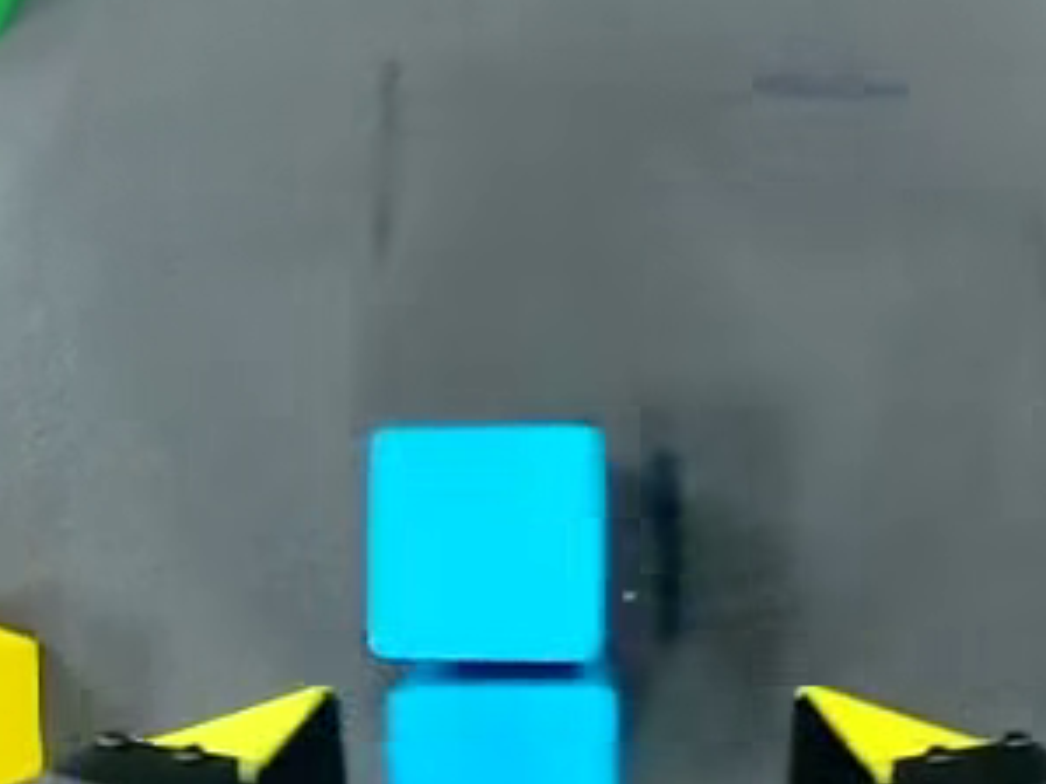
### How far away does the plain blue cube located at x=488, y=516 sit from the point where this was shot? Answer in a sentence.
The camera depth at the plain blue cube located at x=488, y=516 is 92 mm.

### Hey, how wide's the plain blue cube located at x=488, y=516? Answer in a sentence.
The width across the plain blue cube located at x=488, y=516 works out to 31 mm.

